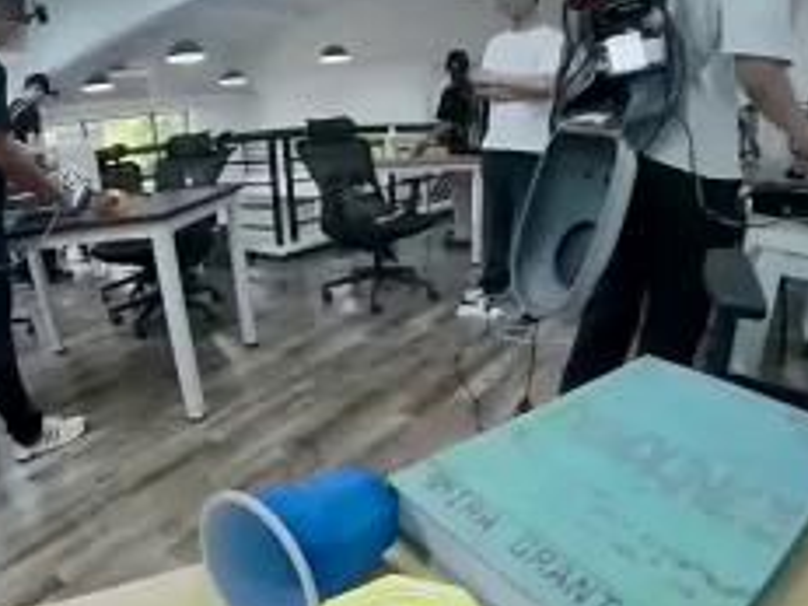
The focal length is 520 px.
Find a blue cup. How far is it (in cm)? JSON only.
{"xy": [302, 516], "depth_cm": 22.4}
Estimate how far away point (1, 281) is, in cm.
141.0
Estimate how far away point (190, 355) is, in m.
1.764
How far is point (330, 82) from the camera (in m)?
4.807
